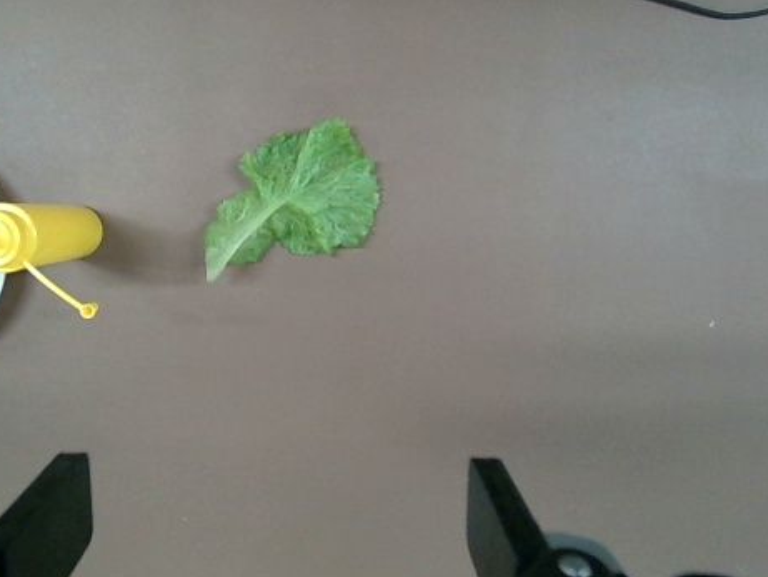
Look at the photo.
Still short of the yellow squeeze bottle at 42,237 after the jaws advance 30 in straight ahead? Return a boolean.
False
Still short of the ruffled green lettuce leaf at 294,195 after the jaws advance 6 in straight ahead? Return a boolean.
True
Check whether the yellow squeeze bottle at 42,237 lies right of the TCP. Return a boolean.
False
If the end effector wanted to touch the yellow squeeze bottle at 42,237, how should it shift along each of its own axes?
Left 7.3 in / up 1.0 in / forward 11.6 in
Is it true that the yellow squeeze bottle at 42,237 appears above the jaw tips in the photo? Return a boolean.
True
